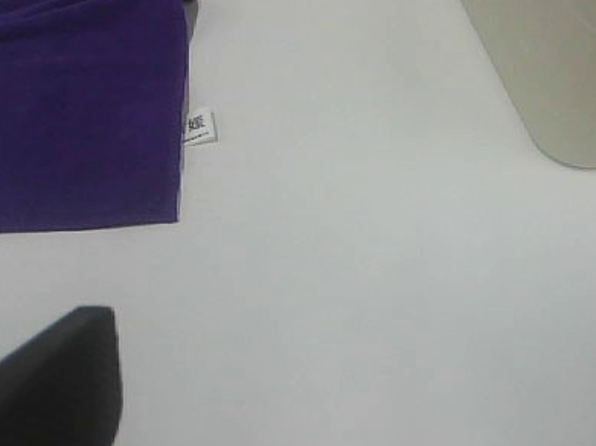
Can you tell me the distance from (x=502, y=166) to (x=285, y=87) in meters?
0.14

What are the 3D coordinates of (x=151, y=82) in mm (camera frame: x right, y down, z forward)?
(-90, -87, 475)

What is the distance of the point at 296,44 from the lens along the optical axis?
49.7cm

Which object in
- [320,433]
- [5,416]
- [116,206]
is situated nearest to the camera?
[5,416]

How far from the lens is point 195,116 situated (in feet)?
1.52

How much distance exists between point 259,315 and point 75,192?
13.1cm

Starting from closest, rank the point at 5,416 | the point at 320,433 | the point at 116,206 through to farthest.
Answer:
the point at 5,416
the point at 320,433
the point at 116,206

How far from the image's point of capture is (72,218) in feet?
1.40

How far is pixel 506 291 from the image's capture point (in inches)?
15.33

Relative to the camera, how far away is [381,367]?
1.214ft

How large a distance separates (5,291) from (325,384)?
17.1cm

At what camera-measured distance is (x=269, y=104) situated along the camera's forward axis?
0.47m

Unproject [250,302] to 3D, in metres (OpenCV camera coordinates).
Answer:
(-0.023, 0.040, 0.393)

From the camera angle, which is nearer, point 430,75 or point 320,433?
point 320,433

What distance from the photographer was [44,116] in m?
0.47

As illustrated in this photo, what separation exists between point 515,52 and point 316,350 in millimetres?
214

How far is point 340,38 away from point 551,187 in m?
0.17

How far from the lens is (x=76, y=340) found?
0.11 meters

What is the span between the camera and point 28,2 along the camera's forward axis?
50.2 cm

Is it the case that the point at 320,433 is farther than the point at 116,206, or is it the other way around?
the point at 116,206

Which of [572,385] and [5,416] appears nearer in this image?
[5,416]

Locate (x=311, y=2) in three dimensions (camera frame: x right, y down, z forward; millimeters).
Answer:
(9, -153, 521)

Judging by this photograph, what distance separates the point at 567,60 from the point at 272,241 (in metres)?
0.18
